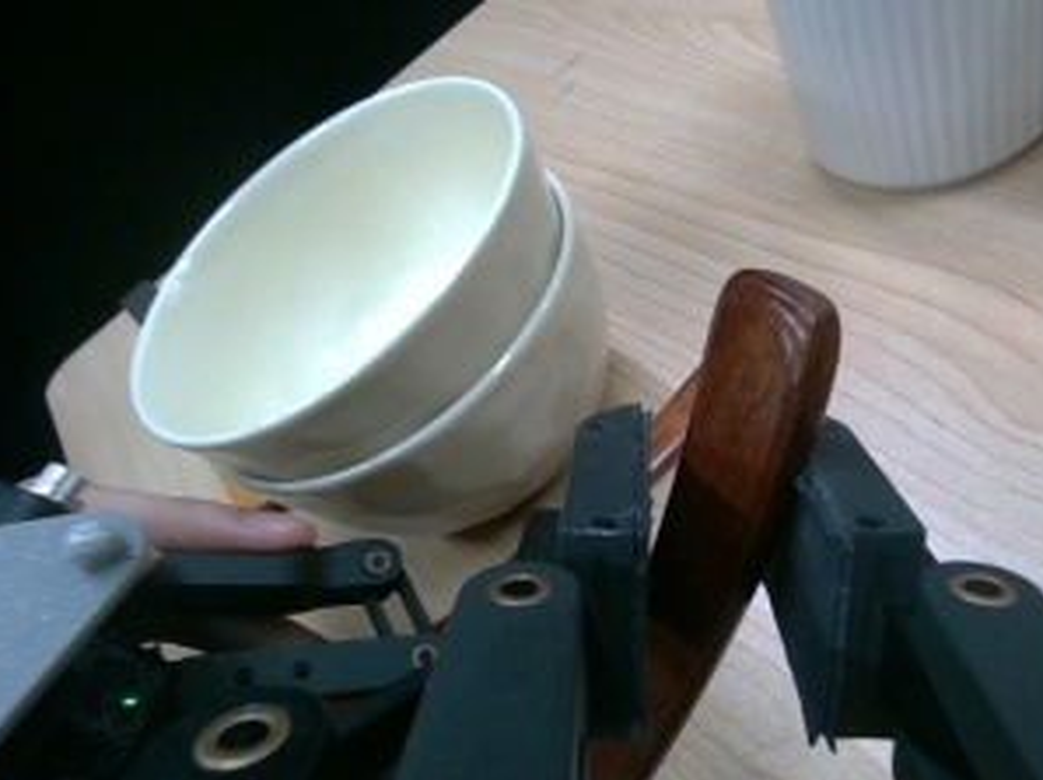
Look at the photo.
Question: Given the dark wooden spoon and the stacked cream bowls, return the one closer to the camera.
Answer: The dark wooden spoon

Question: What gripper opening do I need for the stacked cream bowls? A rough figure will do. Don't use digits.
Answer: Ten centimetres

